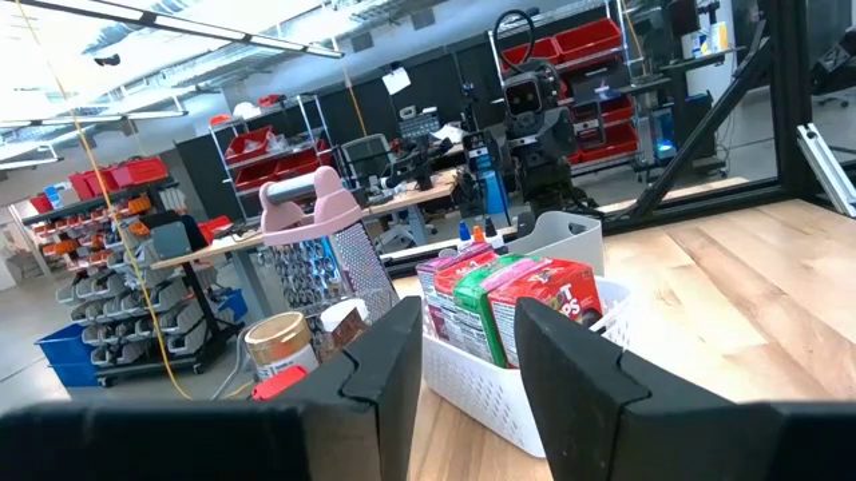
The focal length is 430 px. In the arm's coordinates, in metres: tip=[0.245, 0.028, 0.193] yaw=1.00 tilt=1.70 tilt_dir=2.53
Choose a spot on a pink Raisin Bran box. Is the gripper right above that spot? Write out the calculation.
Pink Raisin Bran box: pixel (430, 267)
Going straight down, the gripper lands: below the image
Offset right in the image: about -0.028 m
Offset up in the image: about 0.305 m
Image right, in the arm's axes = (cos(yaw), sin(yaw)) = (cos(1.00), sin(1.00)) = (0.540, 0.841)
Image up, in the arm's axes = (-sin(yaw), cos(yaw)) = (-0.841, 0.540)
Move = offset right * image right + offset up * image up = -0.028 * (0.540, 0.841) + 0.305 * (-0.841, 0.540) = (-0.272, 0.141) m
Target = tip + move = (0.245, 0.028) + (-0.272, 0.141) = (-0.027, 0.169) m
Length of the move = sqrt((-0.272)^2 + 0.141^2) = 0.306 m
Lined up (within 0.02 m)? 0.306 >= 0.02, so no
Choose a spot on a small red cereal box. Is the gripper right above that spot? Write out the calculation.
Small red cereal box: pixel (559, 285)
Going straight down, the gripper lands: below the image
Offset right in the image: about 0.067 m
Offset up in the image: about 0.196 m
Image right, in the arm's axes = (cos(yaw), sin(yaw)) = (cos(1.00), sin(1.00)) = (0.540, 0.841)
Image up, in the arm's axes = (-sin(yaw), cos(yaw)) = (-0.841, 0.540)
Move = offset right * image right + offset up * image up = 0.067 * (0.540, 0.841) + 0.196 * (-0.841, 0.540) = (-0.129, 0.162) m
Target = tip + move = (0.245, 0.028) + (-0.129, 0.162) = (0.116, 0.190) m
Length of the move = sqrt((-0.129)^2 + 0.162^2) = 0.207 m
Lined up (within 0.02 m)? 0.207 >= 0.02, so no
